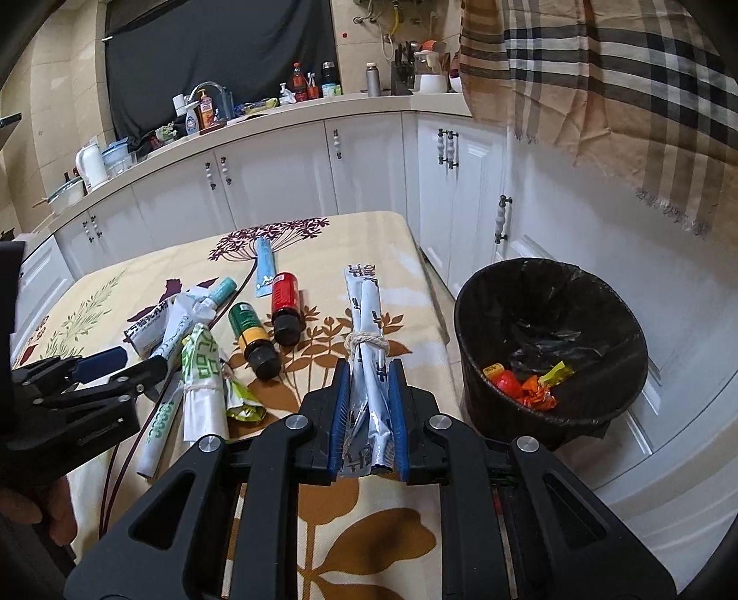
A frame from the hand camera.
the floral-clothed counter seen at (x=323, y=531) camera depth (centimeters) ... 10
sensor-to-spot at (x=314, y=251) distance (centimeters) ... 31
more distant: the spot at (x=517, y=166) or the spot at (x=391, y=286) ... spot at (x=517, y=166)
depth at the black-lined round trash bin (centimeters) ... 39
